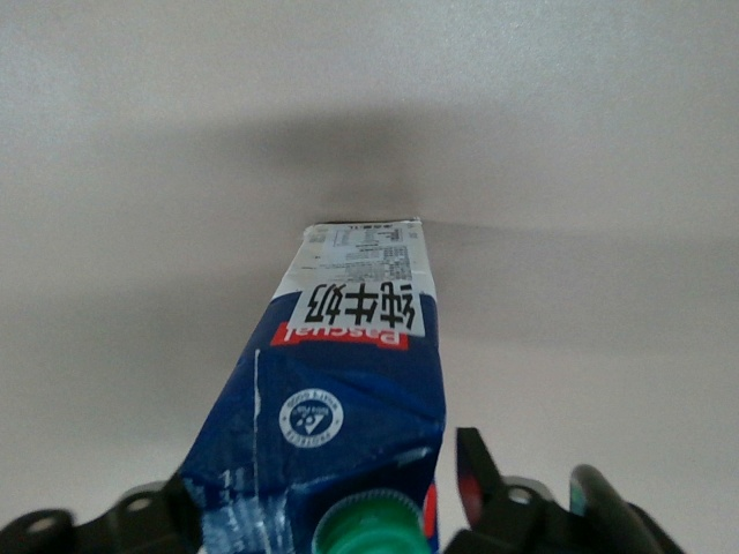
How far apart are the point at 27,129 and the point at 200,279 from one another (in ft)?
0.475

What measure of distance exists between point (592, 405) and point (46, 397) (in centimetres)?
44.7

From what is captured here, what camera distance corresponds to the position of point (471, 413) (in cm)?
34.3

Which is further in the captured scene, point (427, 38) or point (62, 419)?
point (62, 419)

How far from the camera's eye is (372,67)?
0.834 ft

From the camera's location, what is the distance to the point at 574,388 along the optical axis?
325mm

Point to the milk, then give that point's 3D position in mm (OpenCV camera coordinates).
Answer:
[346,382], at (-7, 29, 125)

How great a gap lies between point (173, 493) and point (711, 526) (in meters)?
0.440

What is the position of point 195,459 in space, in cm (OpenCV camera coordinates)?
(-4.5, 4.6, 11.2)

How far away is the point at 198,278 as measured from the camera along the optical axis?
1.049ft

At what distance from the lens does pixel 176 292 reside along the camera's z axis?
32.6 cm

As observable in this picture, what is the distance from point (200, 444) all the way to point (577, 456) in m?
0.327

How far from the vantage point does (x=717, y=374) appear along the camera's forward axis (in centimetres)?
31.0

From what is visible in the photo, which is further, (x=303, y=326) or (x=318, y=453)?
(x=303, y=326)

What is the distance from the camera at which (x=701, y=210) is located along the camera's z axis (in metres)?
0.267

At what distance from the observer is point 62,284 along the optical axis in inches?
13.13

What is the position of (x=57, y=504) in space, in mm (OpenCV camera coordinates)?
(-310, 223, 436)

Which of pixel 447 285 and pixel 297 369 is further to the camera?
pixel 447 285
